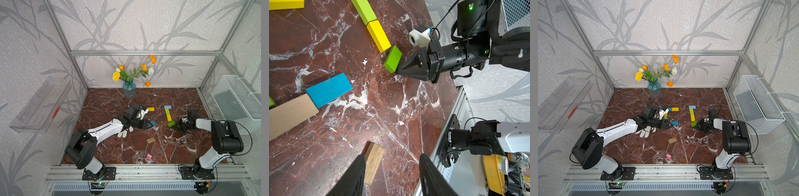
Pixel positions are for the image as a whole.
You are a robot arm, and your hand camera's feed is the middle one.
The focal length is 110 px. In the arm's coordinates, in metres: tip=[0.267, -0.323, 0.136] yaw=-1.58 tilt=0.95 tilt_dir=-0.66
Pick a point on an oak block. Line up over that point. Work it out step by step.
Oak block: at (373, 162)
Spot straight below the gripper: (345, 143)
Gap right in the image ≈ 0.049 m
Gap up in the image ≈ -0.035 m
Image right, in the arm's axes = (cos(yaw), sin(yaw)) = (cos(-1.58), sin(-1.58)) = (-0.009, -1.000)
Image up, in the arm's axes = (-sin(yaw), cos(yaw)) = (1.000, -0.009)
Move = gap right × image right + gap up × image up = 0.049 × (-0.009, -1.000) + (-0.035) × (1.000, -0.009) = (-0.035, -0.049) m
Goal = tip + move = (0.267, -0.323) + (-0.035, -0.049) = (0.232, -0.372) m
Distance to move = √((-0.035)² + (-0.049)²) = 0.060 m
Lined up to begin with (within 0.02 m)? 0.060 ≥ 0.02, so no
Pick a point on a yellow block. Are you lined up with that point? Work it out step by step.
Yellow block: at (378, 35)
Spot straight below the gripper: (345, 143)
Gap right in the image ≈ 0.045 m
Gap up in the image ≈ 0.211 m
Image right, in the arm's axes = (cos(yaw), sin(yaw)) = (cos(-1.58), sin(-1.58)) = (-0.009, -1.000)
Image up, in the arm's axes = (-sin(yaw), cos(yaw)) = (1.000, -0.009)
Move = gap right × image right + gap up × image up = 0.045 × (-0.009, -1.000) + 0.211 × (1.000, -0.009) = (0.211, -0.047) m
Goal = tip + move = (0.267, -0.323) + (0.211, -0.047) = (0.478, -0.370) m
Distance to move = √(0.211² + (-0.047)²) = 0.216 m
Lined up (within 0.02 m)? 0.216 ≥ 0.02, so no
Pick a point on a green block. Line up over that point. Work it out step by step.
Green block: at (392, 59)
Spot straight below the gripper: (345, 143)
Gap right in the image ≈ 0.087 m
Gap up in the image ≈ 0.173 m
Image right, in the arm's axes = (cos(yaw), sin(yaw)) = (cos(-1.58), sin(-1.58)) = (-0.009, -1.000)
Image up, in the arm's axes = (-sin(yaw), cos(yaw)) = (1.000, -0.009)
Move = gap right × image right + gap up × image up = 0.087 × (-0.009, -1.000) + 0.173 × (1.000, -0.009) = (0.172, -0.089) m
Goal = tip + move = (0.267, -0.323) + (0.172, -0.089) = (0.439, -0.412) m
Distance to move = √(0.172² + (-0.089)²) = 0.194 m
Lined up to begin with (within 0.02 m)? 0.194 ≥ 0.02, so no
